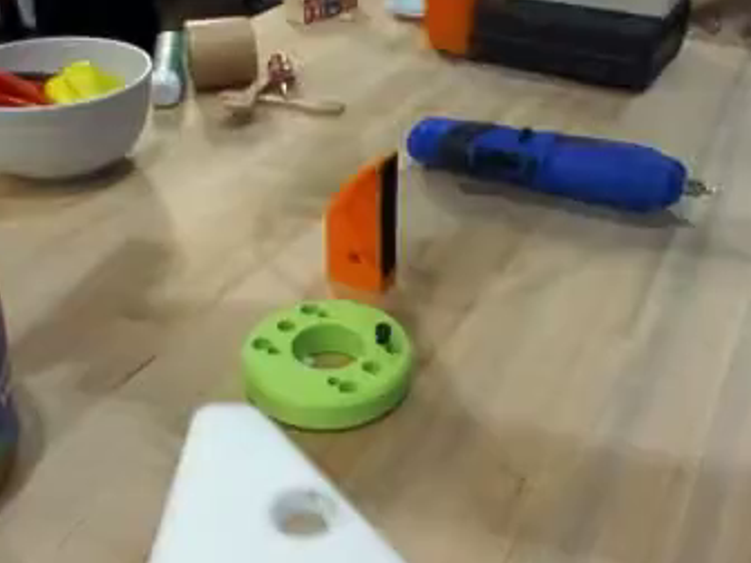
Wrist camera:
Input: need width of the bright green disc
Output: 8.4cm
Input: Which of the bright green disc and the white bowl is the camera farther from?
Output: the white bowl
